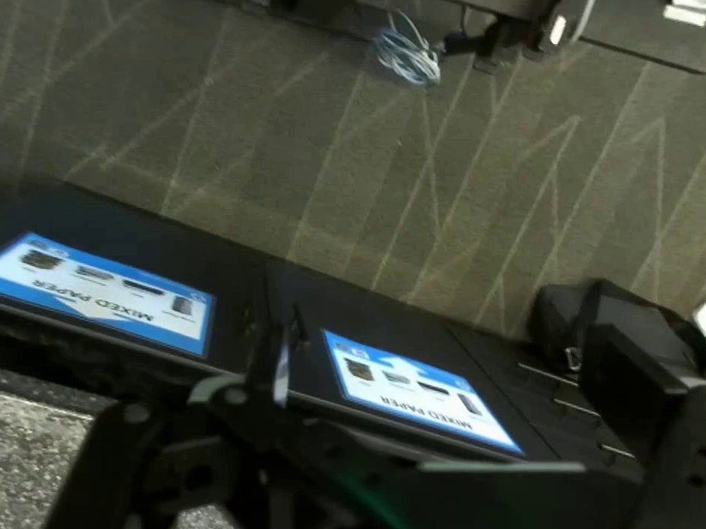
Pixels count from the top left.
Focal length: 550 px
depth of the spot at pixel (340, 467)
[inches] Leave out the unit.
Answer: 3.4
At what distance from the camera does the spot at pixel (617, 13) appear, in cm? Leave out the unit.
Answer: 47.7
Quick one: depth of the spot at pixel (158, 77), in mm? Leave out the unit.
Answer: 1164
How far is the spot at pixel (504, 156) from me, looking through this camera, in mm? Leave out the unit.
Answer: 1334
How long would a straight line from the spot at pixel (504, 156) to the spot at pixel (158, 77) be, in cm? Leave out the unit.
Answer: 81.0
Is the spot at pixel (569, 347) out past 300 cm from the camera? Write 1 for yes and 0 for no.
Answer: 0
